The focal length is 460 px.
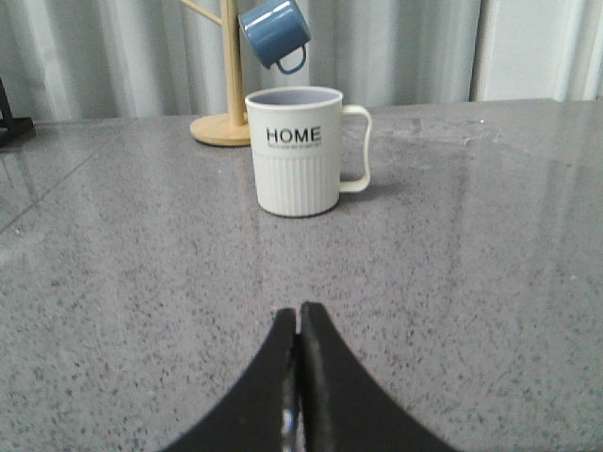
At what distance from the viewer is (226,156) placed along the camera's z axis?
1.847 feet

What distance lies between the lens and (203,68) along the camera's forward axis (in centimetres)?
75.4

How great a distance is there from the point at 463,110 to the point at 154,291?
577 mm

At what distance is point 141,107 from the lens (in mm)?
769

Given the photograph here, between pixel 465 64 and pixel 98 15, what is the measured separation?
0.577 m

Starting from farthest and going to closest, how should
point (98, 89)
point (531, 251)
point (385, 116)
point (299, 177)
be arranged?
point (98, 89) > point (385, 116) > point (299, 177) > point (531, 251)

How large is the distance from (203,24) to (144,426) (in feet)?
2.112

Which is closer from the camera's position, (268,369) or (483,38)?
(268,369)

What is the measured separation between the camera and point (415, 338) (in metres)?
0.262

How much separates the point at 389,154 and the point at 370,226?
18.5cm

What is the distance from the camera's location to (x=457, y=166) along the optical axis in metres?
0.506

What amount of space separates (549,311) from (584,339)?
0.086 ft

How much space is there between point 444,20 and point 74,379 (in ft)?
2.317

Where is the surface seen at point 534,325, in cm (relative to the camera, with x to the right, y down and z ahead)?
(13.6, 6.3, 26.9)

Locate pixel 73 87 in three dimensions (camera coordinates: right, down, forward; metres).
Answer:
(-0.364, -0.207, 0.755)

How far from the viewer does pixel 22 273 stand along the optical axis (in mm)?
338

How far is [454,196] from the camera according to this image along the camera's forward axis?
435 mm

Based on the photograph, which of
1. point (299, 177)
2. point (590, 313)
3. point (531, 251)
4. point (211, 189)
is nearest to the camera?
point (590, 313)

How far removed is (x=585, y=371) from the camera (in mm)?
236

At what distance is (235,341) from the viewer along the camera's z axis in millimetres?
265

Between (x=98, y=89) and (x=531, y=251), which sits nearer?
(x=531, y=251)

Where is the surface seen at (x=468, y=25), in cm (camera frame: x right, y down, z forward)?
(26.4, -29.4, 72.6)

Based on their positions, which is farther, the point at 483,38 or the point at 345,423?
the point at 483,38
